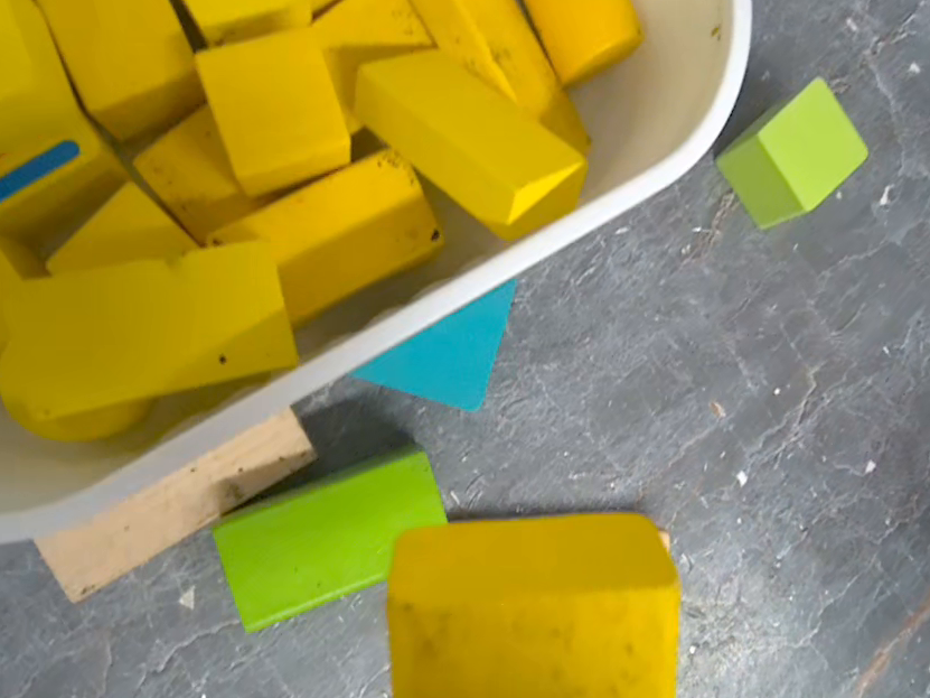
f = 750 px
To help a person at the camera spot the yellow building blocks, should I tell them it's left or right of the yellow block at (535, 651)?
1. left
2. right
-> 1
If x-coordinates increased from the right edge toward the left edge, would the yellow building blocks have a lower x-coordinate than the green brick at (317, 545)?
1. yes
2. no
-> 2
Counting the yellow block at (535, 651) and the green brick at (317, 545), how many lie further left in the image than the green brick at (317, 545): one or none?
1. one
2. none
-> 2
With view-space z negative in front of the camera, would the yellow building blocks or the yellow block at (535, 651) have a z of smaller magnitude? Pick the yellow block at (535, 651) or the yellow building blocks.
1. the yellow building blocks
2. the yellow block
-> 2
